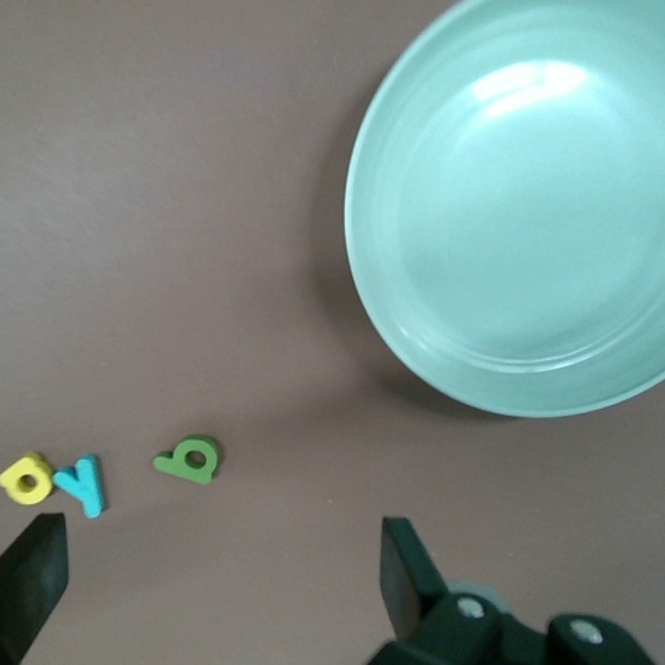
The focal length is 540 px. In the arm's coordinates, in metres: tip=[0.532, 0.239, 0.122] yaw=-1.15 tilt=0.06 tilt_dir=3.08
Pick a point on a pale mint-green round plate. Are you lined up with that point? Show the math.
Pale mint-green round plate: pixel (527, 180)
Going straight down, the gripper lands at: (247, 406)
Offset right in the picture ≈ 0.139 m
Offset up in the picture ≈ 0.114 m
Picture right, in the arm's axes = (cos(yaw), sin(yaw)) = (cos(-1.15), sin(-1.15)) = (0.408, -0.913)
Picture up, in the arm's axes = (-sin(yaw), cos(yaw)) = (0.913, 0.408)
Move = offset right × picture right + offset up × picture up = 0.139 × (0.408, -0.913) + 0.114 × (0.913, 0.408) = (0.161, -0.080) m
New position = tip + move = (0.532, 0.239) + (0.161, -0.080) = (0.693, 0.159) m
Length of the move = √(0.161² + (-0.080)²) = 0.180 m
Lined up (within 0.02 m)? 0.180 ≥ 0.02, so no
